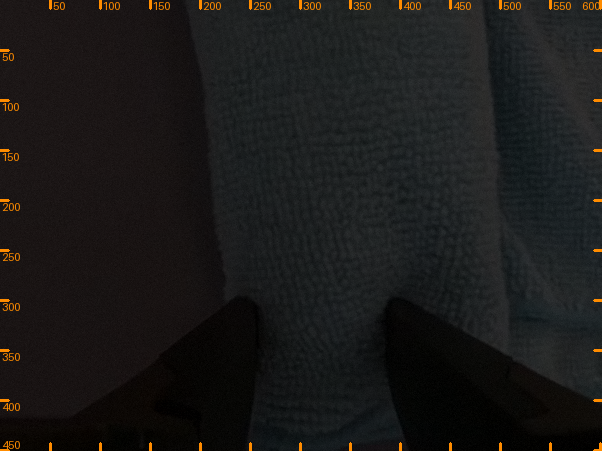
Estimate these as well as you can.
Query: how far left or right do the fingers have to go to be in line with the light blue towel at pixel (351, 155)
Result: Right: 0.6 cm
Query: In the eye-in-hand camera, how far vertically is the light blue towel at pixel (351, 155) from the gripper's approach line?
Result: Up: 3.6 cm
